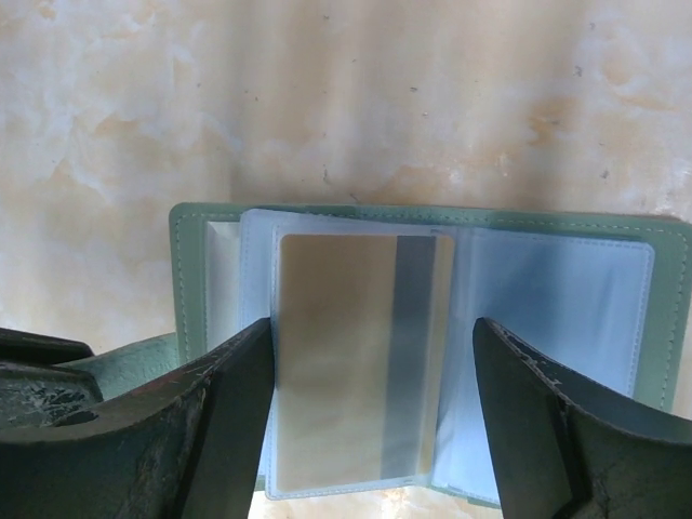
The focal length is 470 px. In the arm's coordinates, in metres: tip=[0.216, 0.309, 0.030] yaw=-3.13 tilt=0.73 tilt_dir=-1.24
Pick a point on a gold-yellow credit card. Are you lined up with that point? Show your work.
Gold-yellow credit card: pixel (347, 357)
Spot straight below the gripper: (376, 327)
Offset right in the image ≈ -0.006 m
Offset up in the image ≈ -0.007 m
Image right, in the arm's axes = (cos(yaw), sin(yaw)) = (cos(-3.13), sin(-3.13)) = (-1.000, -0.012)
Image up, in the arm's axes = (-sin(yaw), cos(yaw)) = (0.012, -1.000)
Move = offset right × image right + offset up × image up = -0.006 × (-1.000, -0.012) + (-0.007) × (0.012, -1.000) = (0.006, 0.007) m
Goal = tip + move = (0.216, 0.309) + (0.006, 0.007) = (0.222, 0.316) m
Length of the move = √(0.006² + 0.007²) = 0.009 m
Lined up (within 0.02 m)? 0.009 < 0.02, so yes
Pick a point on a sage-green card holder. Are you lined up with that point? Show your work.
Sage-green card holder: pixel (680, 324)
Spot straight below the gripper: (376, 327)
Offset right in the image ≈ 0.091 m
Offset up in the image ≈ 0.004 m
Image right, in the arm's axes = (cos(yaw), sin(yaw)) = (cos(-3.13), sin(-3.13)) = (-1.000, -0.012)
Image up, in the arm's axes = (-sin(yaw), cos(yaw)) = (0.012, -1.000)
Move = offset right × image right + offset up × image up = 0.091 × (-1.000, -0.012) + 0.004 × (0.012, -1.000) = (-0.091, -0.005) m
Goal = tip + move = (0.216, 0.309) + (-0.091, -0.005) = (0.125, 0.304) m
Length of the move = √((-0.091)² + (-0.005)²) = 0.091 m
Lined up (within 0.02 m)? 0.091 ≥ 0.02, so no
